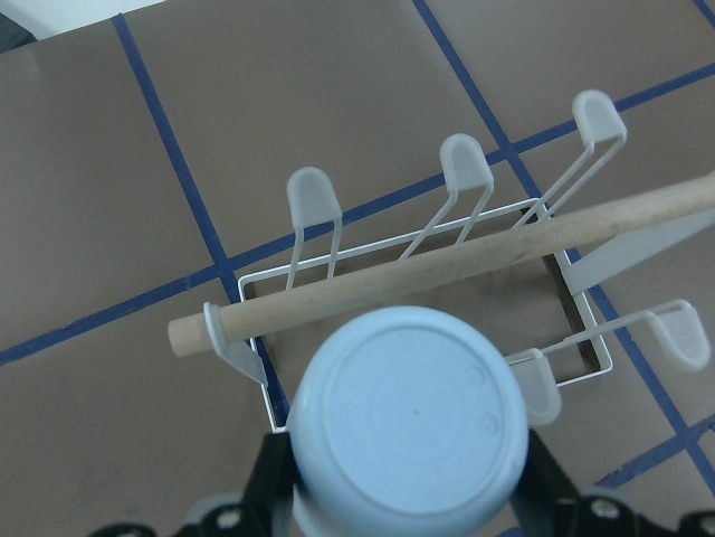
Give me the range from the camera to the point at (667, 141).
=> Approx. 16.5 in
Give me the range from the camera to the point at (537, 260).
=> Approx. 15.0 in
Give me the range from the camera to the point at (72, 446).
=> Approx. 12.9 in
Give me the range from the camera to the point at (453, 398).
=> Approx. 5.2 in
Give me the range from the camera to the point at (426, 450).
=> Approx. 5.0 in
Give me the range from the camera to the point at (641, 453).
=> Approx. 13.6 in
